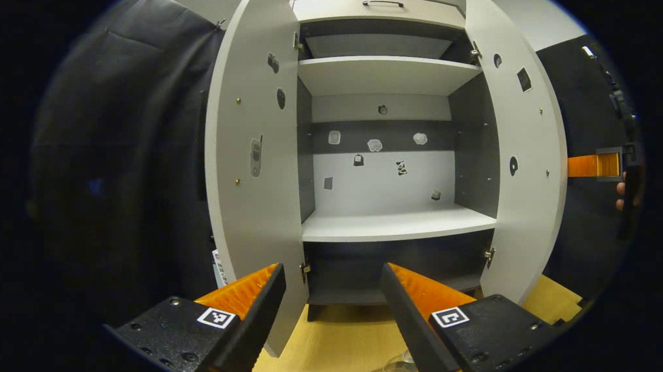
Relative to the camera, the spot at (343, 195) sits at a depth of 26.9 in.
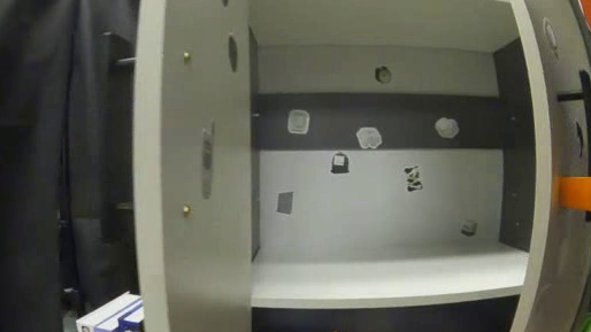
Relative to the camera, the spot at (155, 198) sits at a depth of 6.2 in.
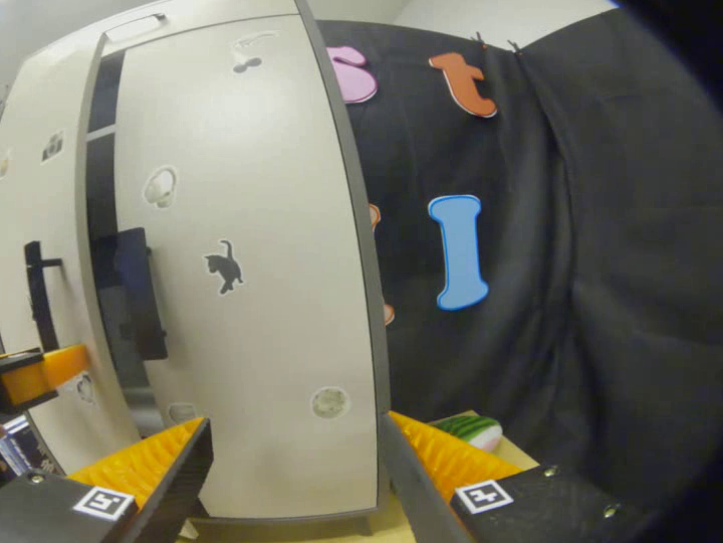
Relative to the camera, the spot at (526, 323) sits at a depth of 29.7 in.
